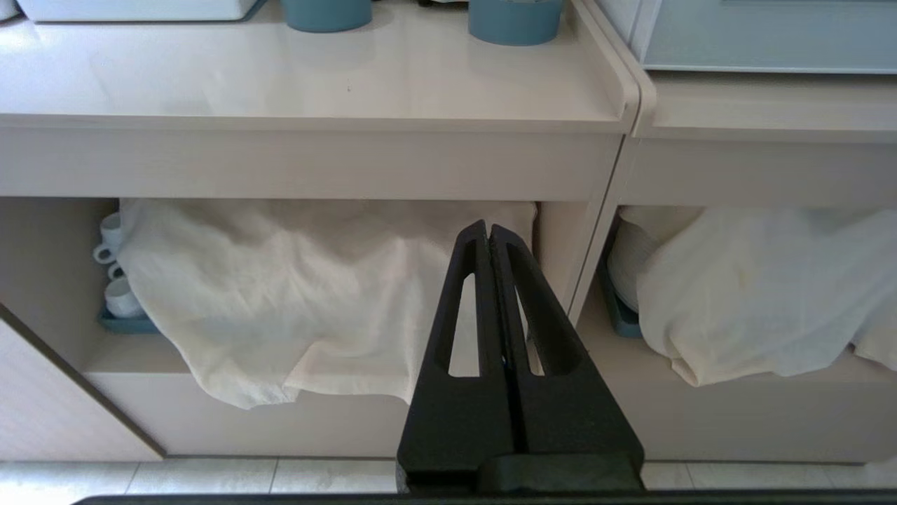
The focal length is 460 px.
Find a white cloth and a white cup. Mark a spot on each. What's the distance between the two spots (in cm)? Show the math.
White cloth: at (288, 286), depth: about 75.2 cm
White cup: at (122, 304), depth: about 81.2 cm
Gap across the image: about 32.2 cm
Depth gap = 81.2 - 75.2 = 6.0 cm
Distance = sqrt(gap across the image^2 + depth gap^2) = sqrt(32.2^2 + 6.0^2) = 32.8 cm
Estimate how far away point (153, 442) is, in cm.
98.0
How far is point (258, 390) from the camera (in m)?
0.796
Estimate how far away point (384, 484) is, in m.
0.998
